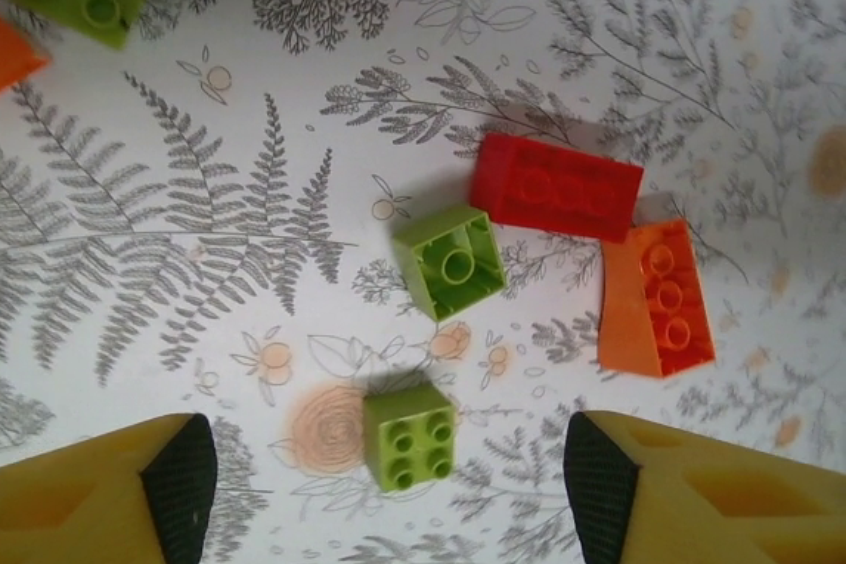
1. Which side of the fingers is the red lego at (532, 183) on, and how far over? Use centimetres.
For the red lego at (532, 183): 5.3 cm to the right.
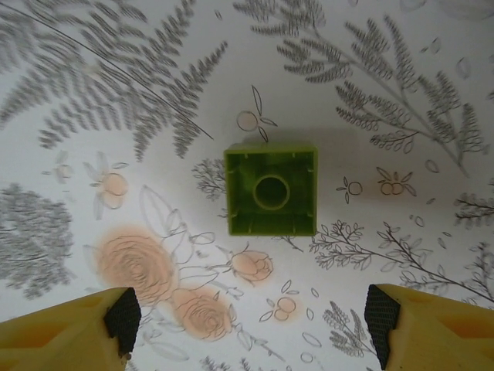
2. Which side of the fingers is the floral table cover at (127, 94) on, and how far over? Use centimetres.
For the floral table cover at (127, 94): 5.1 cm to the left.
